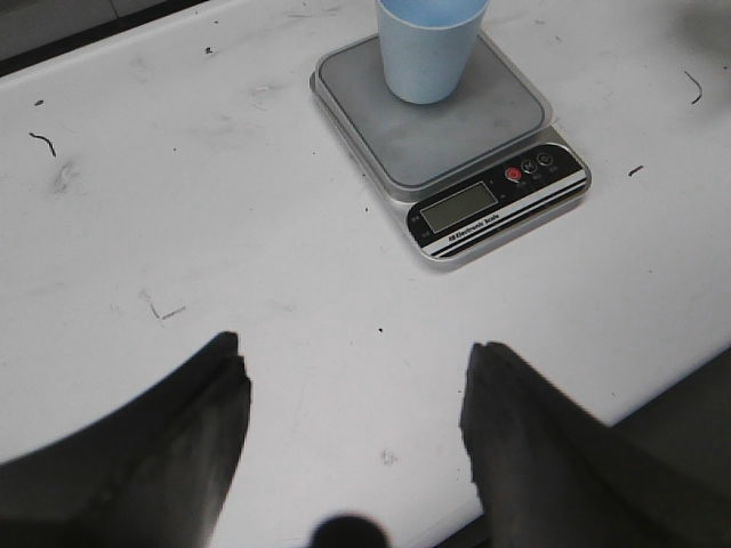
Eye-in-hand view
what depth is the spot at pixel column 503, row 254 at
16.1 in
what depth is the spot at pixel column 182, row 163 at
17.5 in
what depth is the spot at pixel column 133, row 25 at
20.3 in
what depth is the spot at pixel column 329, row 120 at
18.3 in
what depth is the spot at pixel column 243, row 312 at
15.3 in
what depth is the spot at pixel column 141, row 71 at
19.3 in
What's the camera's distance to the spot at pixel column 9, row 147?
17.8 in
